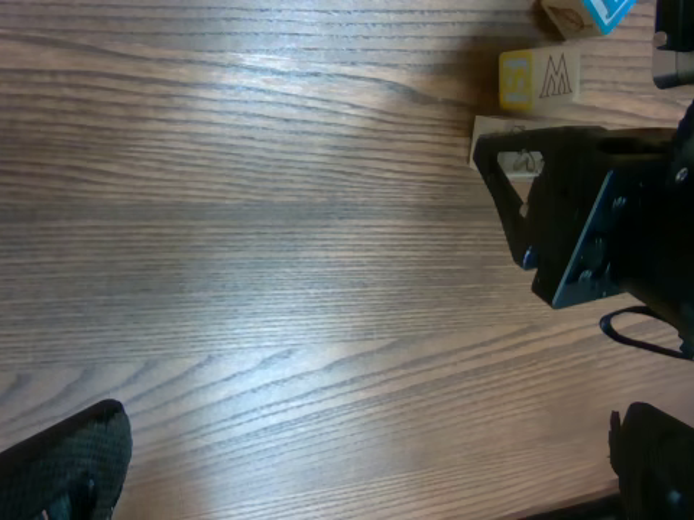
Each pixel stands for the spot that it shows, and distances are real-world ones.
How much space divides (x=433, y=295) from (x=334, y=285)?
6.8 centimetres

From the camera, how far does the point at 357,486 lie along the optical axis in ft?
1.144

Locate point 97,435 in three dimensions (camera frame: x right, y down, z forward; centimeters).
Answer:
(-4.5, 3.2, 8.6)

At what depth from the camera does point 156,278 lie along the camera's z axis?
0.253 m

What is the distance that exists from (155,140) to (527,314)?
26.4 cm

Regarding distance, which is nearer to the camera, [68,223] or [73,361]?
[68,223]

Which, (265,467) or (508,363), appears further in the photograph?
(508,363)

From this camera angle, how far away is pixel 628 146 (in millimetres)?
176

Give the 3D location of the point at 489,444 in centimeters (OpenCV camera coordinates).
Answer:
(11.5, 14.9, 37.3)

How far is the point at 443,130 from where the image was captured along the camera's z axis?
267 millimetres

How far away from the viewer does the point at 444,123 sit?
266 mm

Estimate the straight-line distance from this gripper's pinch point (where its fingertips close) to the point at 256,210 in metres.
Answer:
0.178

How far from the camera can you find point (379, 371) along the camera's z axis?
1.038 feet

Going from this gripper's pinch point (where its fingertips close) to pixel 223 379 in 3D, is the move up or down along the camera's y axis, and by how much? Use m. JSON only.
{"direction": "down", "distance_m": 0.038}

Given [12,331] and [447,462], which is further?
[447,462]

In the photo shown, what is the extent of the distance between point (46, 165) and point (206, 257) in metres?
0.083

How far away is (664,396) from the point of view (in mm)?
419

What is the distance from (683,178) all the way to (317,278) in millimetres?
185

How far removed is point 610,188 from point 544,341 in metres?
0.214

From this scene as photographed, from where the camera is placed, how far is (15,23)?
0.199 meters

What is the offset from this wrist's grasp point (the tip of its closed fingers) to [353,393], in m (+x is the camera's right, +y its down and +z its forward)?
(0.002, 0.056, 0.222)

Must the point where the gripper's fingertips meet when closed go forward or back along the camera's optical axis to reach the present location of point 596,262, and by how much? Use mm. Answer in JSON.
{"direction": "forward", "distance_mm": 87}

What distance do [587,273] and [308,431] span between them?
0.694 feet

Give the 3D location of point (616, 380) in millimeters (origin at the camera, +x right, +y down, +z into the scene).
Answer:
(231, 103, 390)

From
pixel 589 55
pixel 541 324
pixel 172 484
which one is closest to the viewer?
pixel 589 55

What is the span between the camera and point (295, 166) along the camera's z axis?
0.252m

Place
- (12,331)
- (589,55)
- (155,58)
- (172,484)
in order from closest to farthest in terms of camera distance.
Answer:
(155,58), (12,331), (589,55), (172,484)
